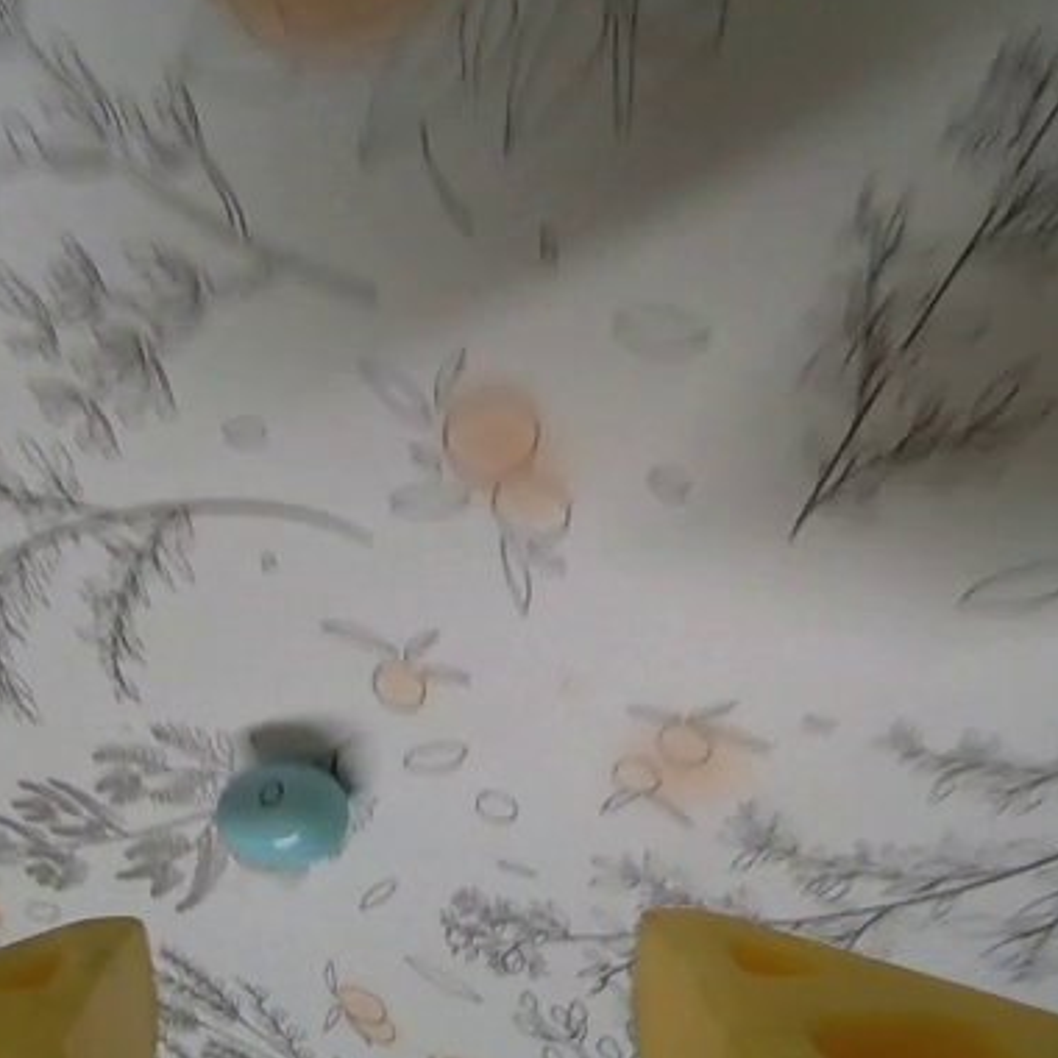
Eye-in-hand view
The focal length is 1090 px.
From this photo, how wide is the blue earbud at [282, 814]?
2.0 cm
